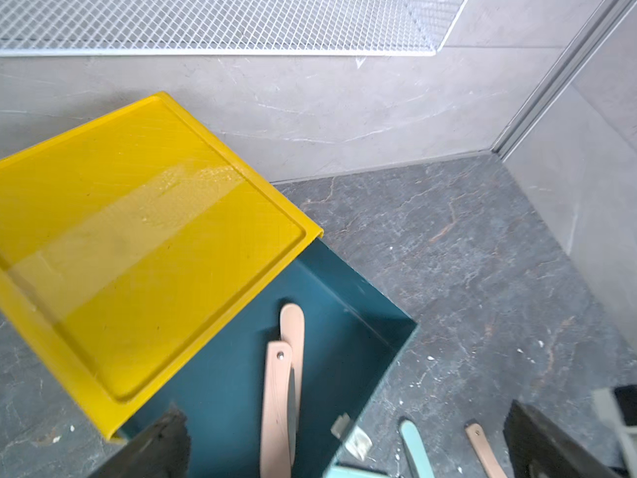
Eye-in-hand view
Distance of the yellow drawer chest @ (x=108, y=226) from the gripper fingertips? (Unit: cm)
I estimate 23 centimeters.

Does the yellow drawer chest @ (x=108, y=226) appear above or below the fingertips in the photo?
The yellow drawer chest @ (x=108, y=226) appears above the fingertips in the photo.

